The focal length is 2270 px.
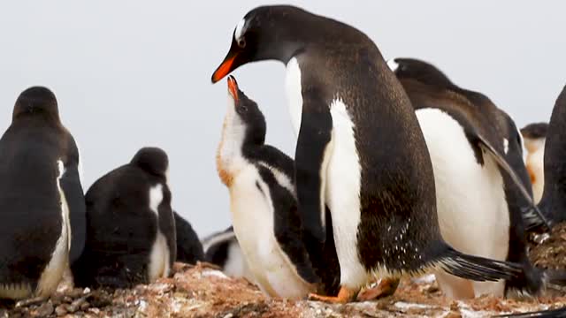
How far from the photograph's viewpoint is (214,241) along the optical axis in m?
17.4

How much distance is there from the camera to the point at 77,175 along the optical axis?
10945 millimetres

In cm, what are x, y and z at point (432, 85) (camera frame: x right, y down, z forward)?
(73, -36, 1110)

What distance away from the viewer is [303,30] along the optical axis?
9859 mm

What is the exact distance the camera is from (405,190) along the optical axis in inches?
354

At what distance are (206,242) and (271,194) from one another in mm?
7678

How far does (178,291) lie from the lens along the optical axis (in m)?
10.9

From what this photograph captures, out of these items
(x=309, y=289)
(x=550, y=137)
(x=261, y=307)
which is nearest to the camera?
(x=261, y=307)

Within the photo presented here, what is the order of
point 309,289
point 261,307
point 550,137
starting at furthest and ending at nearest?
point 550,137 → point 309,289 → point 261,307

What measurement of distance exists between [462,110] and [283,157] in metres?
0.90

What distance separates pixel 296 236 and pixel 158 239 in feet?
4.10

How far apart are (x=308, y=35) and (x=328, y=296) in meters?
1.14

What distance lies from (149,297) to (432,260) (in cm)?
186

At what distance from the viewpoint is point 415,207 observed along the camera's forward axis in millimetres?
9023

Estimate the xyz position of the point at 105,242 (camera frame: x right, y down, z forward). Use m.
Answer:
(-0.86, 0.40, 10.97)

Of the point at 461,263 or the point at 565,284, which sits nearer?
the point at 461,263

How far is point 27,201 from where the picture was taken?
1047 centimetres

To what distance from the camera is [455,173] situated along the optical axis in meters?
10.3

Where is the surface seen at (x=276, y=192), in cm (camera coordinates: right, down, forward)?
(-3, 15, 1056)

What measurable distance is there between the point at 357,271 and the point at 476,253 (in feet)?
5.27

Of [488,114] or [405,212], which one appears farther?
[488,114]

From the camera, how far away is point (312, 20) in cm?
991
